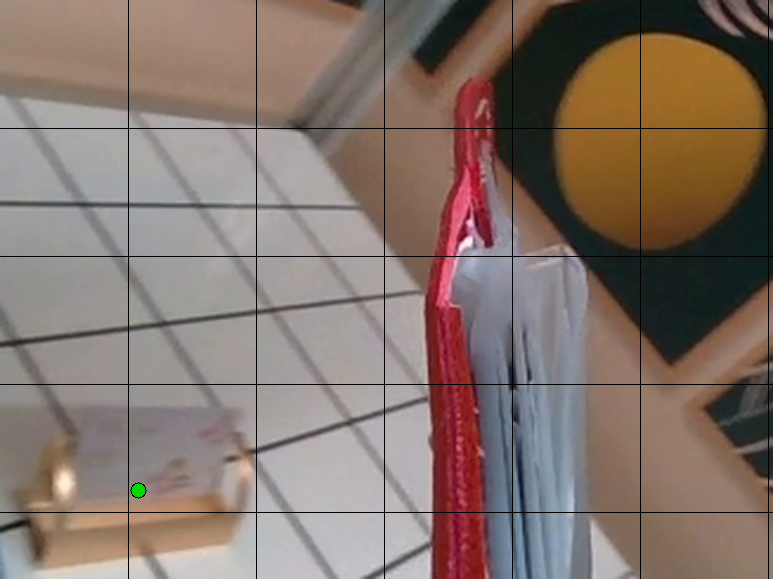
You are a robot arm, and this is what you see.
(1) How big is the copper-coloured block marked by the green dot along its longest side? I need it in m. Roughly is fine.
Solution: I'd say 0.11 m.
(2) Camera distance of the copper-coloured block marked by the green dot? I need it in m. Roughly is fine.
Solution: 0.45 m, roughly.
